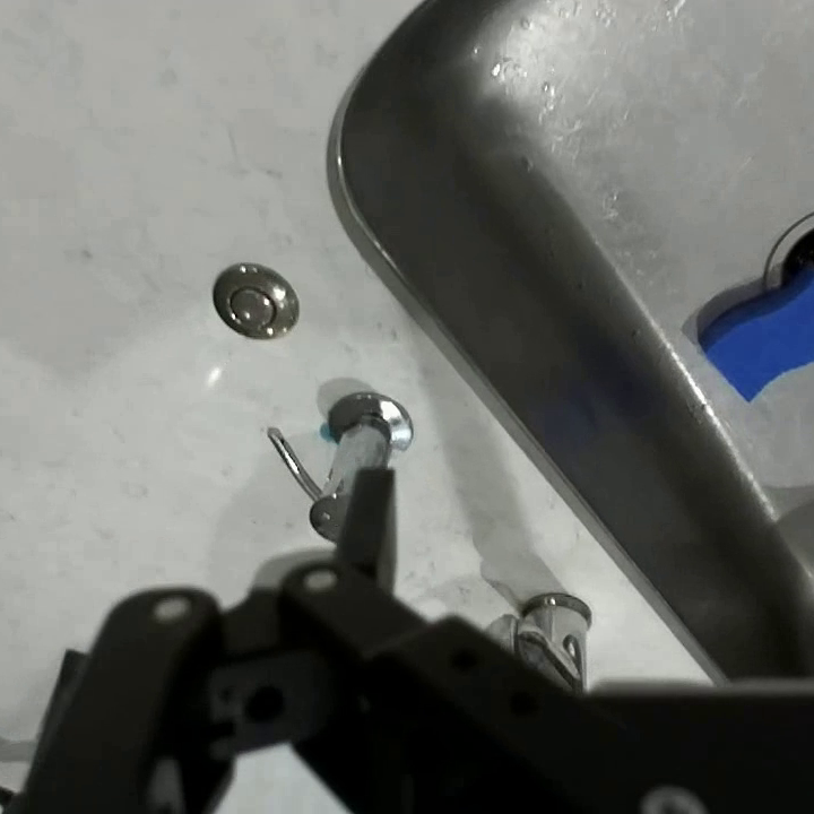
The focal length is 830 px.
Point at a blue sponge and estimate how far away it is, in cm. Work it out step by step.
Location: (788, 326)
Endpoints: (759, 297), (799, 366)
Apparent span = √((799 - 759)² + (366 - 297)²) = 80 px
Real span ≈ 6.9 cm
Depth = focal length · real span / apparent span = 830 · 6.9 / 80 = 71.6 cm
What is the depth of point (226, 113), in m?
0.40
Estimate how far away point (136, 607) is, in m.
0.11
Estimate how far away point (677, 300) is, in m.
0.71
